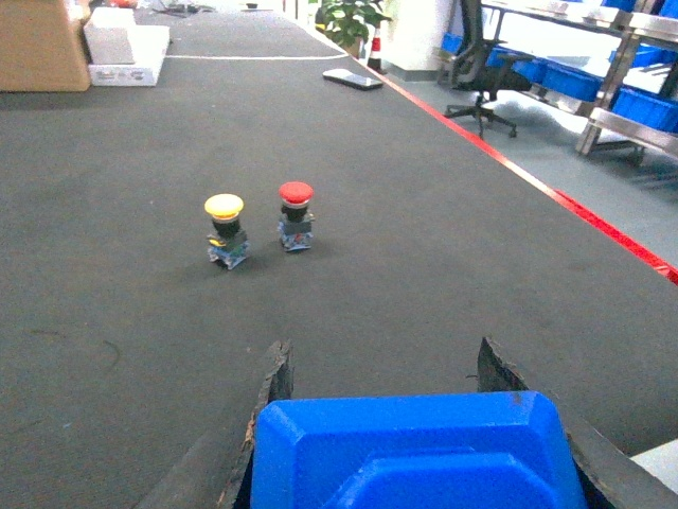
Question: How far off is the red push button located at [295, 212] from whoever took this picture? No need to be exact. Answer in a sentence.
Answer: From the lens, the red push button located at [295, 212] is about 0.50 meters away.

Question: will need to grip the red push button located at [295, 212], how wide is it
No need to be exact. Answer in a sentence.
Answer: The real-world width of the red push button located at [295, 212] is close to 0.04 meters.

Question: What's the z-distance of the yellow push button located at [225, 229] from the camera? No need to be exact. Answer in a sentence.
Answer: Relative to the camera, the yellow push button located at [225, 229] sits at a depth of 0.46 meters.

